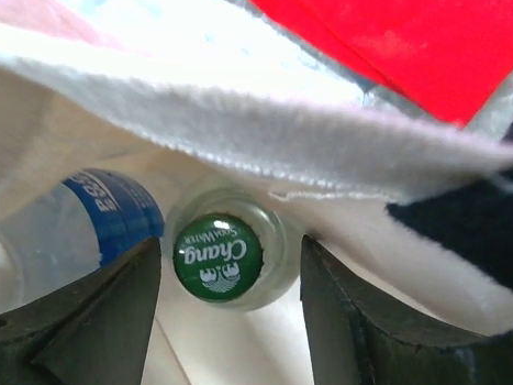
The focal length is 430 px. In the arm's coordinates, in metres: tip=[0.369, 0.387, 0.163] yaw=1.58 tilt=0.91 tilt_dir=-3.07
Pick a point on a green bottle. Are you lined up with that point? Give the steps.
Green bottle: pixel (233, 248)
Spot straight below the gripper: (228, 249)
Error right in the picture: about 0.005 m
Error up in the picture: about 0.002 m
Picture right, in the arm's axes = (cos(yaw), sin(yaw)) = (cos(1.58), sin(1.58)) = (-0.009, 1.000)
Picture up, in the arm's axes = (-sin(yaw), cos(yaw)) = (-1.000, -0.009)
Move = error right * picture right + error up * picture up = 0.005 * (-0.009, 1.000) + 0.002 * (-1.000, -0.009) = (-0.002, 0.005) m
Goal = tip + move = (0.369, 0.387) + (-0.002, 0.005) = (0.367, 0.392) m
Distance to move = sqrt((-0.002)^2 + 0.005^2) = 0.005 m
Lined up (within 0.02 m)? 0.005 < 0.02, so yes
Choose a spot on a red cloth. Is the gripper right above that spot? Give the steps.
Red cloth: pixel (434, 15)
Spot straight below the gripper: (228, 249)
Error right in the picture: about 0.104 m
Error up in the picture: about 0.122 m
Picture right, in the arm's axes = (cos(yaw), sin(yaw)) = (cos(1.58), sin(1.58)) = (-0.009, 1.000)
Picture up, in the arm's axes = (-sin(yaw), cos(yaw)) = (-1.000, -0.009)
Move = error right * picture right + error up * picture up = 0.104 * (-0.009, 1.000) + 0.122 * (-1.000, -0.009) = (-0.123, 0.103) m
Goal = tip + move = (0.369, 0.387) + (-0.123, 0.103) = (0.246, 0.490) m
Distance to move = sqrt((-0.123)^2 + 0.103^2) = 0.160 m
Lined up (within 0.02 m)? 0.160 >= 0.02, so no
